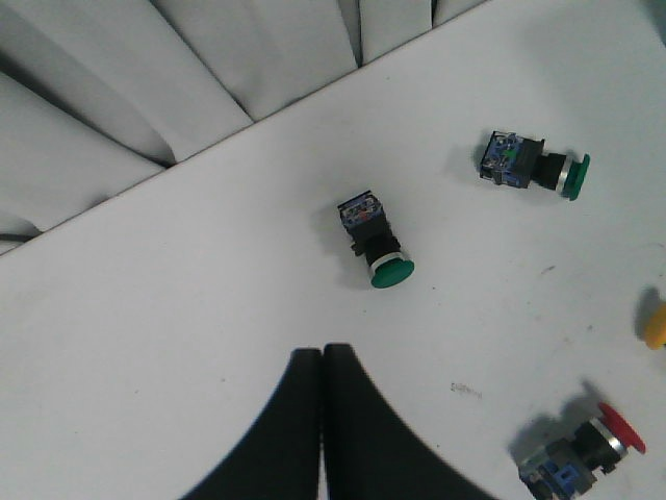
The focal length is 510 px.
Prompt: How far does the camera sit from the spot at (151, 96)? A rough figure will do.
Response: 0.40 meters.

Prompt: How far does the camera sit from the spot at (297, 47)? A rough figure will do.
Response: 0.43 meters.

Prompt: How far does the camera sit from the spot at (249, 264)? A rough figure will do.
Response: 0.48 meters.

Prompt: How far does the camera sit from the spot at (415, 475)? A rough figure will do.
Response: 0.06 meters.

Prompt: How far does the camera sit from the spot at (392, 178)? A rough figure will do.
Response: 0.47 meters.

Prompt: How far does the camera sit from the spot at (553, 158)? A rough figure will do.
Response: 0.41 meters.

